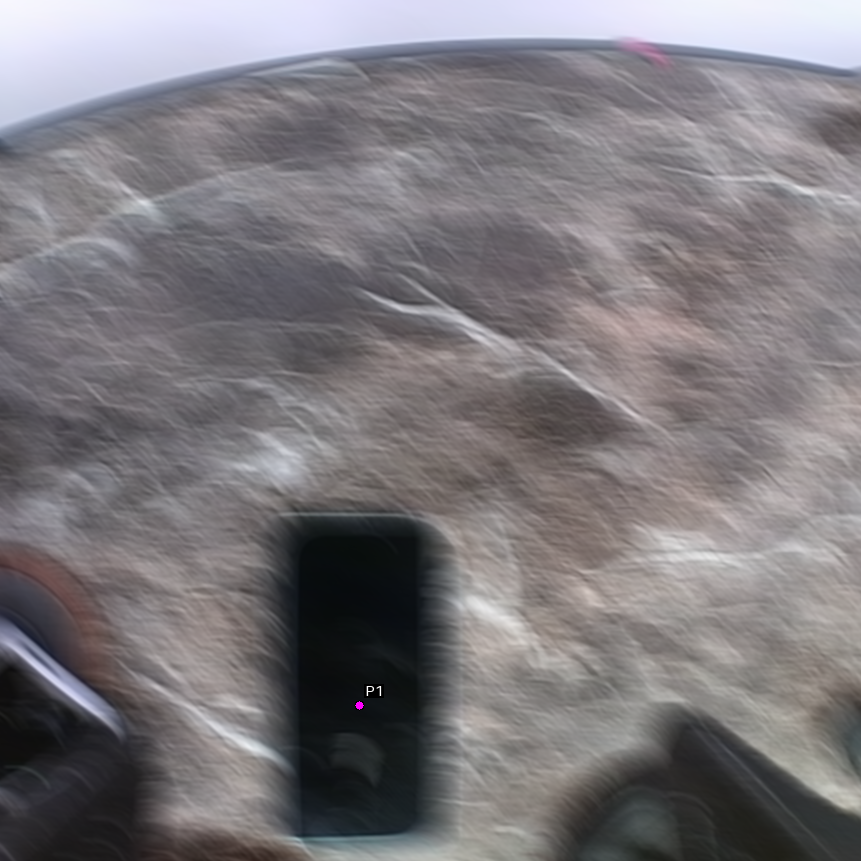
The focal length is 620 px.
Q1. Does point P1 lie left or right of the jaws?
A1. left

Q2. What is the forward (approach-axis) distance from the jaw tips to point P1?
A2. 4.4 in

